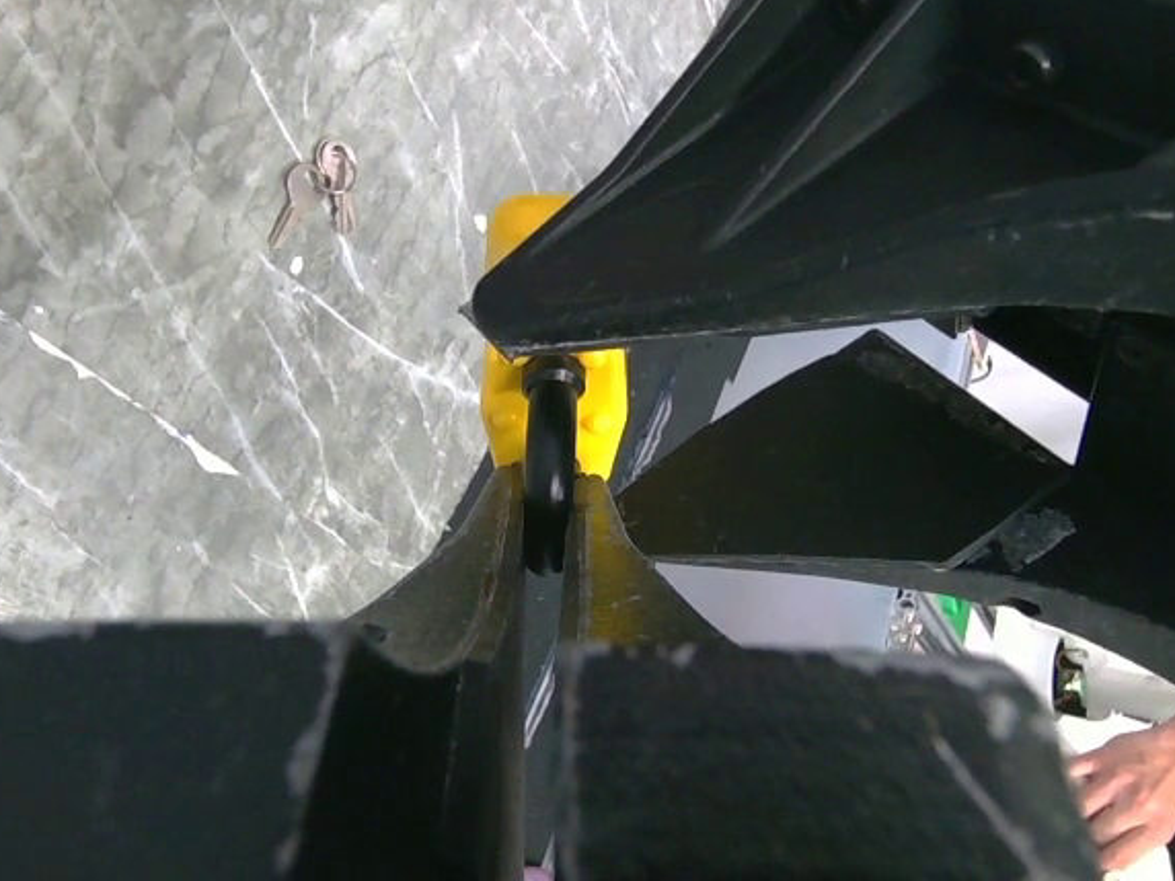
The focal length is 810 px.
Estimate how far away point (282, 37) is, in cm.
33.3
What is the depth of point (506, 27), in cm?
42.8
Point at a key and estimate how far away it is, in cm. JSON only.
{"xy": [335, 161], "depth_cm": 35.0}
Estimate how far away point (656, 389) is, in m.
0.515
